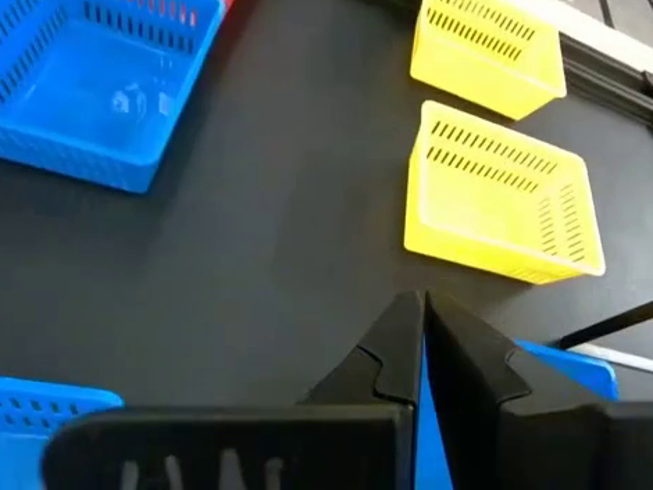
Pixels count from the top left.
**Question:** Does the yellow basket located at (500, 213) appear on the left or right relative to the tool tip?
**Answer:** Right.

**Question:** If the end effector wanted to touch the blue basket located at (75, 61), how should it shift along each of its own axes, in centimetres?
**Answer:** Left 22.4 centimetres, up 6.2 centimetres and forward 23.3 centimetres.

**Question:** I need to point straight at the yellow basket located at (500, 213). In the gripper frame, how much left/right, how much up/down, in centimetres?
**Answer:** Right 8.5 centimetres and down 6.1 centimetres.

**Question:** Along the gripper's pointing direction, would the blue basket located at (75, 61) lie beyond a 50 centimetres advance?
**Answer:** No.

